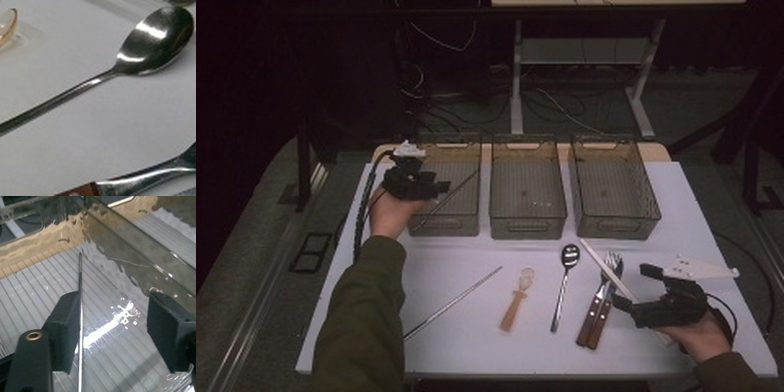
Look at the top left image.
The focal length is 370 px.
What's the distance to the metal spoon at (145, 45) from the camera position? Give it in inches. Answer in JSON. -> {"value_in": 8.0}
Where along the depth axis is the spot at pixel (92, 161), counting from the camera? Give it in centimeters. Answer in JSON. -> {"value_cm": 17.2}
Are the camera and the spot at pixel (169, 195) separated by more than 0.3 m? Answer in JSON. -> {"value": false}
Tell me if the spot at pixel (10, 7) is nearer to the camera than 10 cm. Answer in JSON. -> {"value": false}
